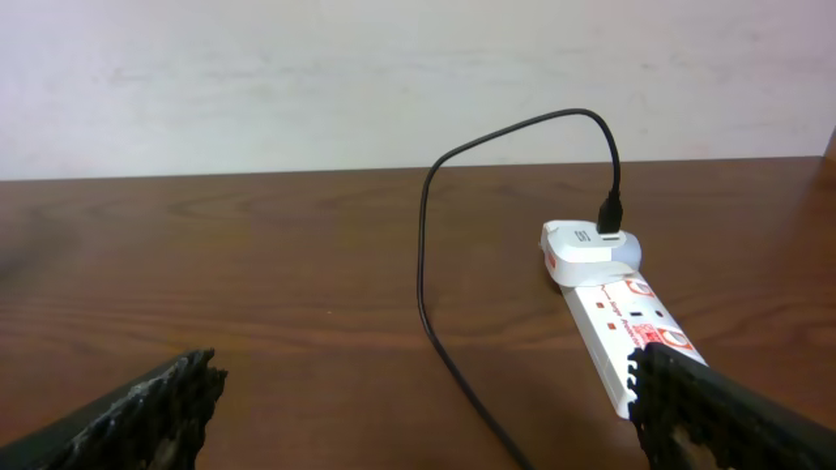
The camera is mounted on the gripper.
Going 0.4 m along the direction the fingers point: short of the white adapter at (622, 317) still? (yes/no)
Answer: no
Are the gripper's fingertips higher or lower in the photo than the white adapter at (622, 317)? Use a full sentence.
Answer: In the photo, the gripper's fingertips appear lower than the white adapter at (622, 317).
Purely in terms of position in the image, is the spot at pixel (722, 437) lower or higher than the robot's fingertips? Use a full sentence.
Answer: The spot at pixel (722, 437) is lower in the image.
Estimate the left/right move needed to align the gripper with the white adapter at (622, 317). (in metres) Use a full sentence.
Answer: To line the gripper up with the white adapter at (622, 317), it needs to move 0.145 m to the right.
